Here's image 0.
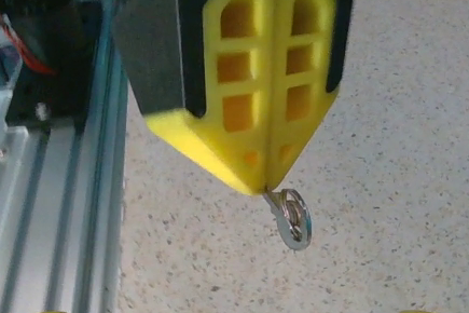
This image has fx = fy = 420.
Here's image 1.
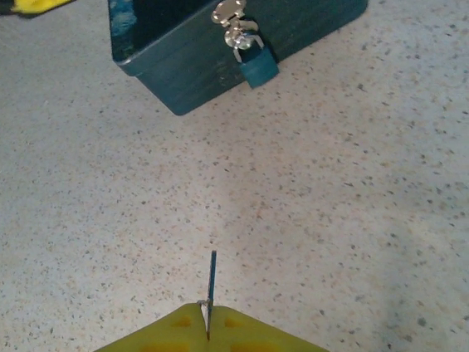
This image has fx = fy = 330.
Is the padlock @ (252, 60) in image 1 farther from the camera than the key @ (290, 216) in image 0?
yep
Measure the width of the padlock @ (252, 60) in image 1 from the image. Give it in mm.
25 mm
